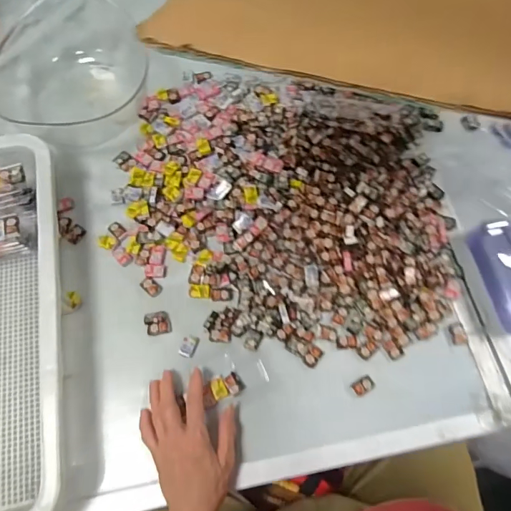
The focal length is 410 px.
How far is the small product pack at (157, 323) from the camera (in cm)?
52.7
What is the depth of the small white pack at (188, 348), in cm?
51.9
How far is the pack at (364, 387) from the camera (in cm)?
49.7
